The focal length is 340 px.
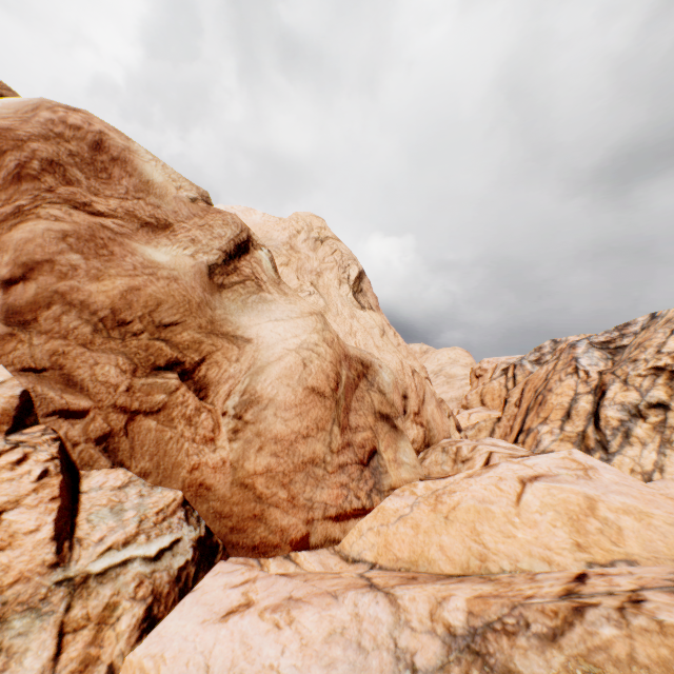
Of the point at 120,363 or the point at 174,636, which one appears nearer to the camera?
the point at 174,636

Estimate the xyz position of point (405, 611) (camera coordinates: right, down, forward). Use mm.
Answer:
(1168, 4646, 5707)

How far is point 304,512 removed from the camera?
9242 millimetres

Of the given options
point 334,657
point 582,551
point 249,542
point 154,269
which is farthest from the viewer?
point 154,269

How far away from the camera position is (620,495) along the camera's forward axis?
309 inches

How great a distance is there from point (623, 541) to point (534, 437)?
52.6 ft

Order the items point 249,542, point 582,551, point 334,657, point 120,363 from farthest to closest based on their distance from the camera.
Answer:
point 249,542, point 120,363, point 582,551, point 334,657

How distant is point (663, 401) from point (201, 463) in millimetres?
21148

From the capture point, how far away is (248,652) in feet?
18.7

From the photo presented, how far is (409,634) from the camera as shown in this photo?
17.6 feet

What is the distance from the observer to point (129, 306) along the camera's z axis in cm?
873

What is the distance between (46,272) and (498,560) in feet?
41.2

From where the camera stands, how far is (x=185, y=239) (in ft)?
34.0

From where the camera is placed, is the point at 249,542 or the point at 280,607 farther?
the point at 249,542

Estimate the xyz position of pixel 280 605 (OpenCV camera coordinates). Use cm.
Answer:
(-112, 531, 668)

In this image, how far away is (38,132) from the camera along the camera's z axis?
9609mm

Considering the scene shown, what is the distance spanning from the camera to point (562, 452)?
1012cm

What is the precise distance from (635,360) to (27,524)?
82.6 ft

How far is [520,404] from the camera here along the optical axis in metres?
28.0

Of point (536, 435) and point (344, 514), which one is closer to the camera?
point (344, 514)

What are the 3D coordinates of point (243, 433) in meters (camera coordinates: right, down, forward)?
(-2.42, 2.50, 8.74)

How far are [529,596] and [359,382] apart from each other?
26.2 ft

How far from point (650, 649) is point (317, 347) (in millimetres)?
8360
